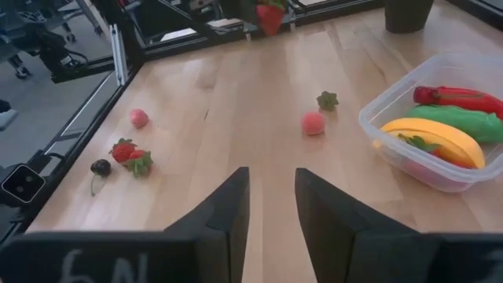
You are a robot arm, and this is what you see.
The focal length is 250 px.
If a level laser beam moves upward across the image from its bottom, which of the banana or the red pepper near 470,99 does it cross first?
The banana
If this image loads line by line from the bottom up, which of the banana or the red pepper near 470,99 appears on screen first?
The banana
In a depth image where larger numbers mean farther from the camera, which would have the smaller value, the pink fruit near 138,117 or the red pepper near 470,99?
The red pepper
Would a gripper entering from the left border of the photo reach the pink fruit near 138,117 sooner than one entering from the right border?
Yes
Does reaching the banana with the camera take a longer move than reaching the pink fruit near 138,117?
No
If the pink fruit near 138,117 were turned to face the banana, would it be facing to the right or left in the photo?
Right
